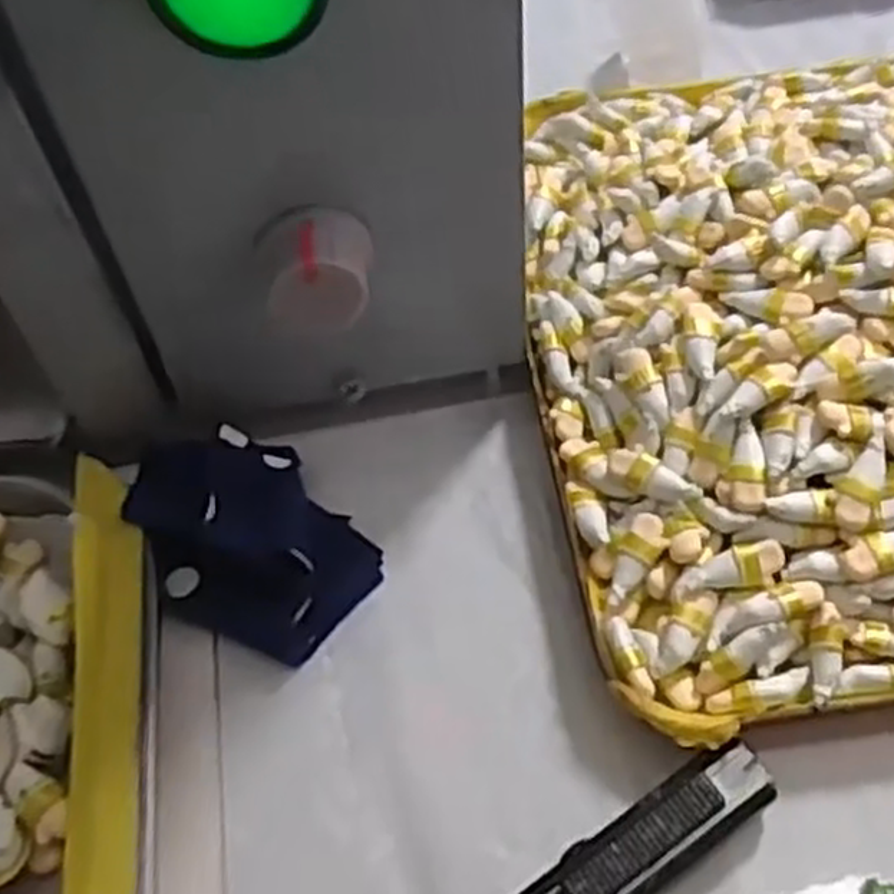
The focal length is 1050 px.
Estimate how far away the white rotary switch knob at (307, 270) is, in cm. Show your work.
Edges: (316, 206), (316, 335)
Physical span ≈ 2.6 cm
Span in the image = 335 - 206 = 129 px
Depth = focal length * physical span / span in the image = 1050 * 2.6 / 129 = 21.2 cm
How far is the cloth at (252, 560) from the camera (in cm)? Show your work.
Edges: (149, 450), (318, 647)
Physical span ≈ 6.1 cm
Span in the image = sqrt((318 - 149)^2 + (647 - 450)^2) = 260 px
Depth = focal length * physical span / span in the image = 1050 * 6.1 / 260 = 24.6 cm
